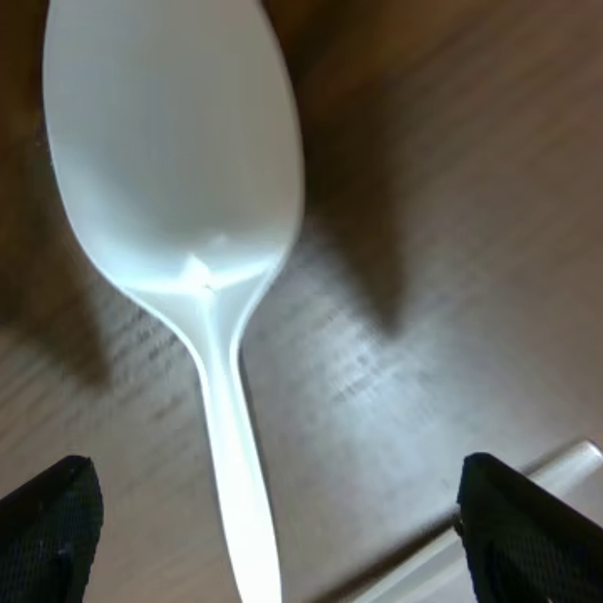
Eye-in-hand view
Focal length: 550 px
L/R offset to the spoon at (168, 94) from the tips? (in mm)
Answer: 14 mm left
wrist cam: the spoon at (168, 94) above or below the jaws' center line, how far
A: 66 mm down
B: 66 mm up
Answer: B
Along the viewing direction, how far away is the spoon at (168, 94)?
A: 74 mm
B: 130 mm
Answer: A
